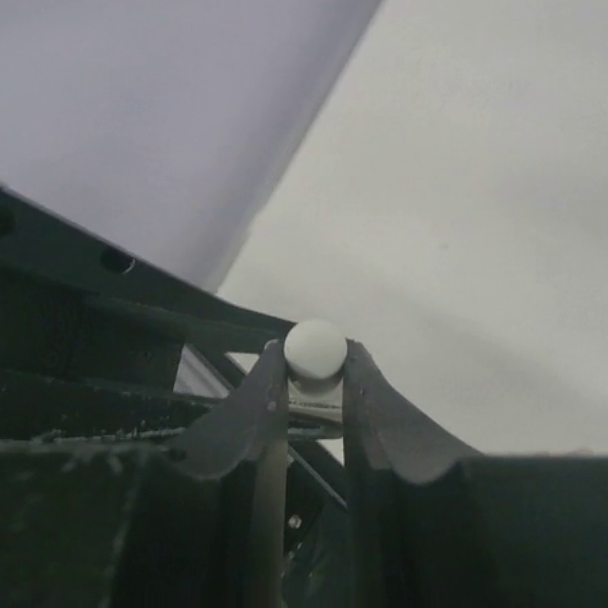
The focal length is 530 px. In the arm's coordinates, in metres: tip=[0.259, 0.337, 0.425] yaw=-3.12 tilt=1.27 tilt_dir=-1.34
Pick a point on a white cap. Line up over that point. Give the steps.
White cap: pixel (315, 349)
Spot straight below the gripper: (573, 432)
Gap right in the picture ≈ 0.010 m (as if seen from straight overhead; perspective puts the point's pixel left of the landing spot)
Gap up in the picture ≈ -0.002 m
Picture right, in the arm's axes = (cos(yaw), sin(yaw)) = (cos(-3.12), sin(-3.12)) = (-1.000, -0.022)
Picture up, in the arm's axes = (-sin(yaw), cos(yaw)) = (0.022, -1.000)
Move = gap right * picture right + gap up * picture up = 0.010 * (-1.000, -0.022) + (-0.002) * (0.022, -1.000) = (-0.010, 0.002) m
New position = tip + move = (0.259, 0.337) + (-0.010, 0.002) = (0.249, 0.339) m
Distance to move = sqrt((-0.010)^2 + 0.002^2) = 0.010 m
Lined up already (within 0.02 m)? 0.010 < 0.02, so yes
